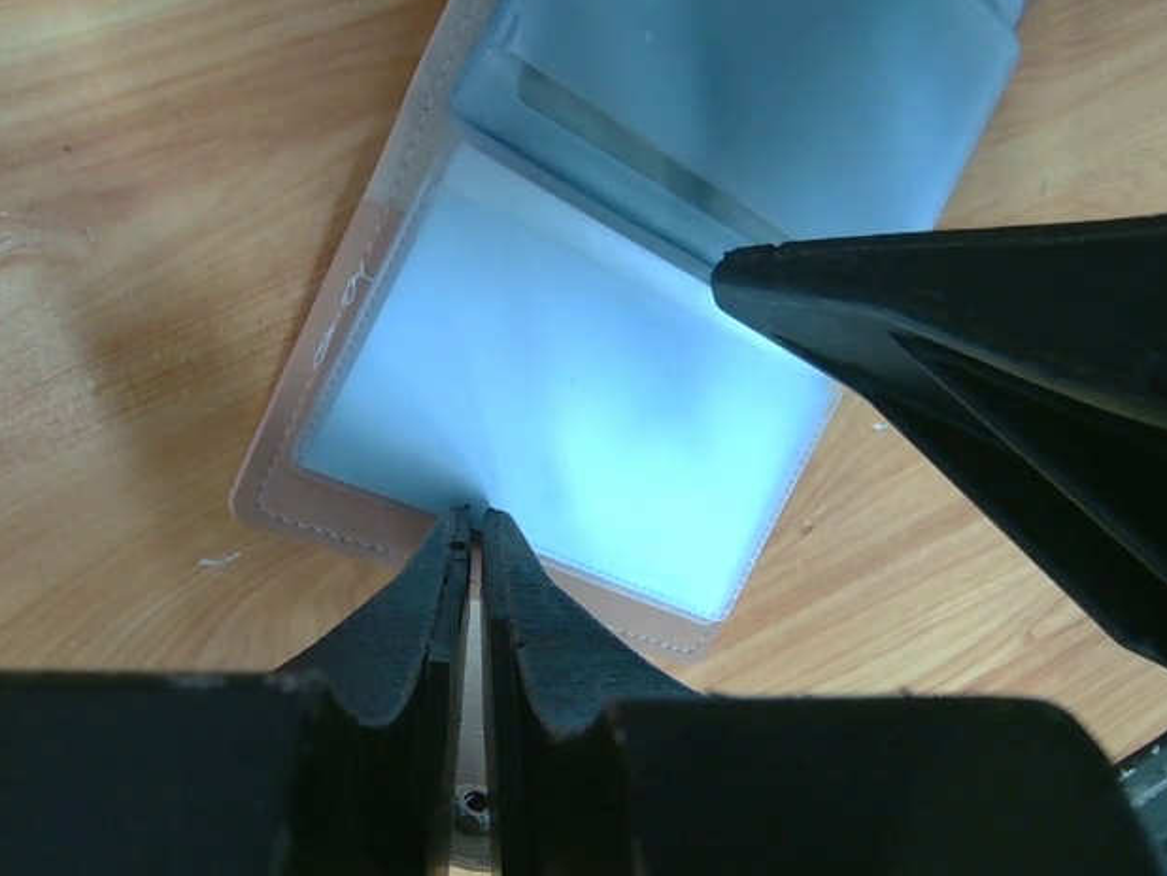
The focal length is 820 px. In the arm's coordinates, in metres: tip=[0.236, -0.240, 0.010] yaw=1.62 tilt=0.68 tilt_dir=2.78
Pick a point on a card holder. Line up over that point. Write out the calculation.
Card holder: pixel (522, 374)
Spot straight below the gripper: (462, 515)
Error right in the picture ≈ 0.008 m
Error up in the picture ≈ 0.029 m
Picture right, in the arm's axes = (cos(yaw), sin(yaw)) = (cos(1.62), sin(1.62)) = (-0.049, 0.999)
Picture up, in the arm's axes = (-sin(yaw), cos(yaw)) = (-0.999, -0.049)
Move = error right · picture right + error up · picture up = 0.008 · (-0.049, 0.999) + 0.029 · (-0.999, -0.049) = (-0.029, 0.007) m
Goal = tip + move = (0.236, -0.240) + (-0.029, 0.007) = (0.207, -0.233) m
Distance to move = √((-0.029)² + 0.007²) = 0.030 m
Lined up to begin with (within 0.02 m)? 0.030 ≥ 0.02, so no
